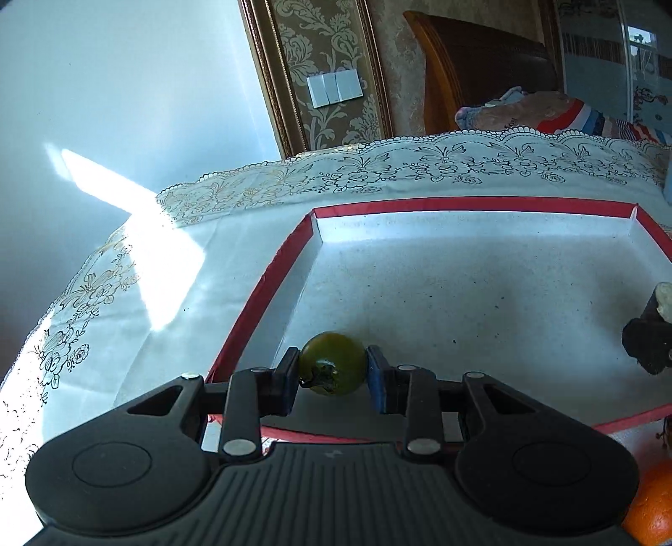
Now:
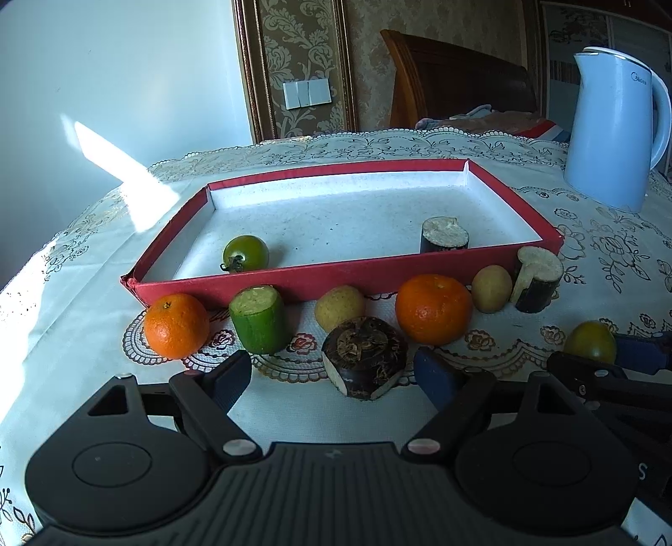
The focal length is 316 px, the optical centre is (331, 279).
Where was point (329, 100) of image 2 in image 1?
[360, 93]
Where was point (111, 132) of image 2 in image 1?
[106, 156]
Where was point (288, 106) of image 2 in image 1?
[315, 104]
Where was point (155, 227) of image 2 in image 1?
[181, 322]
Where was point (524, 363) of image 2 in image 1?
out of view
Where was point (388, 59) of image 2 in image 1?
[414, 43]
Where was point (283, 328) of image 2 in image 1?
out of view
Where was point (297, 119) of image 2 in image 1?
[327, 118]
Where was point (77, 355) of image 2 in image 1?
out of view
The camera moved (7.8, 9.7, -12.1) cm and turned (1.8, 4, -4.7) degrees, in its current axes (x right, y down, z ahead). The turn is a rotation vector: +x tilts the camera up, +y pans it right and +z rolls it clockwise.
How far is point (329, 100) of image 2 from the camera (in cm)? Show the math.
In image 1: (360, 93)
Lens distortion: too large to triangulate
Estimated depth ≈ 94.1 cm
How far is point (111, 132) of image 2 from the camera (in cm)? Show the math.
In image 1: (106, 156)
Lens distortion: too large to triangulate
Estimated depth ≈ 64.0 cm
